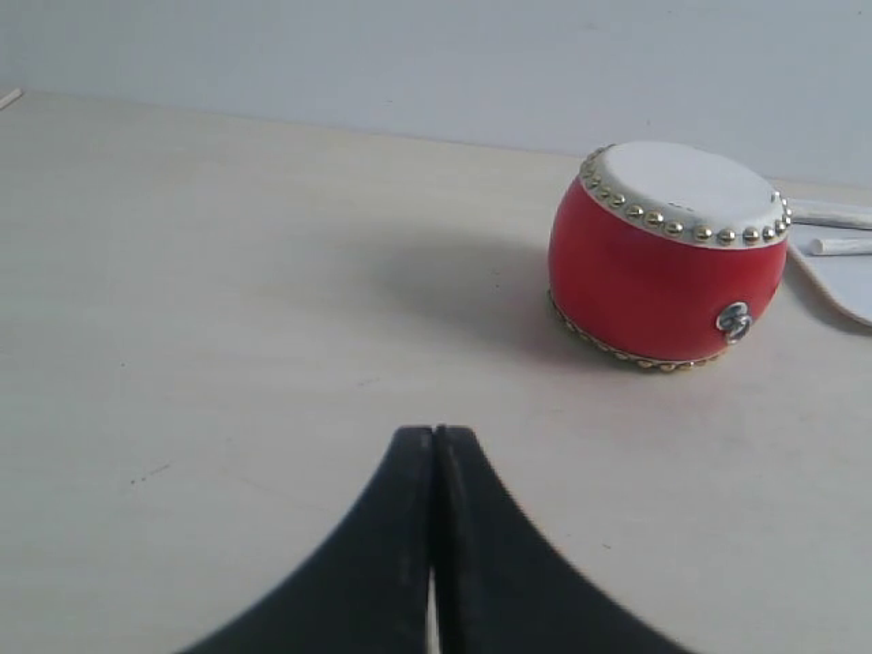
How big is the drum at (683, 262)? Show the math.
Actual span ≈ 12.9 cm
Opposite edges: (557, 210), (770, 298)
Span in pixels = √((770 - 557)² + (298 - 210)²) = 230 px
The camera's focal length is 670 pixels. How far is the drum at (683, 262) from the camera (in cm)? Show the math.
Distance = focal length × actual span / span in pixels = 670 × 12.9 / 230 = 37.6 cm
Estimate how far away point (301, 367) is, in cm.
38.1
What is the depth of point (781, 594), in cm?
29.8
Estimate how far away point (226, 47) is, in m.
0.612
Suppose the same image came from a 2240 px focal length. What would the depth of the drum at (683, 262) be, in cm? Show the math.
Distance = focal length × actual span / span in pixels = 2240 × 12.9 / 230 = 125.6 cm
